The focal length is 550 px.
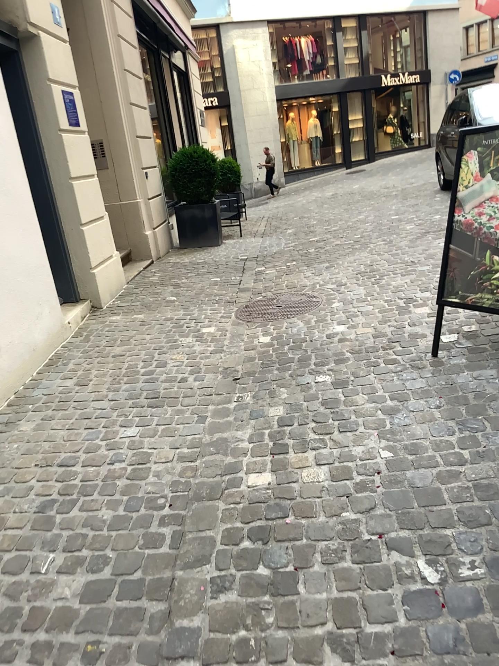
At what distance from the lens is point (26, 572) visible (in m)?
1.91

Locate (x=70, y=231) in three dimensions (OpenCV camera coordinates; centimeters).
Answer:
(-149, -79, 461)

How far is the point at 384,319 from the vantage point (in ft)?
11.6

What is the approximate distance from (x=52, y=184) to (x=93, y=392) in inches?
80.6

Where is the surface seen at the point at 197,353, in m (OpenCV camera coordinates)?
(-0.33, 0.18, 3.56)

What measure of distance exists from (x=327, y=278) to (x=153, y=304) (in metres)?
1.50

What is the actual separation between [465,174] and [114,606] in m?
2.42

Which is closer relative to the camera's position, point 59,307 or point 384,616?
point 384,616

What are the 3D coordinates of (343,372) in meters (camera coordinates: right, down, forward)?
(0.51, 0.25, 2.95)

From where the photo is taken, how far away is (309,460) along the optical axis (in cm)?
227

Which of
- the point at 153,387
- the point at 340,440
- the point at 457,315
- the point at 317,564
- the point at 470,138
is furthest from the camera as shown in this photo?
the point at 457,315

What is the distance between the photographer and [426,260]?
15.3 ft

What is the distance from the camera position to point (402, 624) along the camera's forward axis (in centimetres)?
154

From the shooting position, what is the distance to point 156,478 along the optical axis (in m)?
2.33

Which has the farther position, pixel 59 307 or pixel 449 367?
pixel 59 307

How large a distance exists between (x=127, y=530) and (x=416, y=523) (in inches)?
40.8

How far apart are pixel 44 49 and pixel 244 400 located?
3290mm

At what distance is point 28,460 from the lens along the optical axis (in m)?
2.55

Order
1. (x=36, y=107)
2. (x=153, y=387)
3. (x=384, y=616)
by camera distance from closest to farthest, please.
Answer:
(x=384, y=616) → (x=153, y=387) → (x=36, y=107)

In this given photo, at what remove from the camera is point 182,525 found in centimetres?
205

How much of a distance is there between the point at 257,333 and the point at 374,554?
7.01ft

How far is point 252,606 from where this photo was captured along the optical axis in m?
1.69

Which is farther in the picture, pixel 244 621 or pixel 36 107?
pixel 36 107
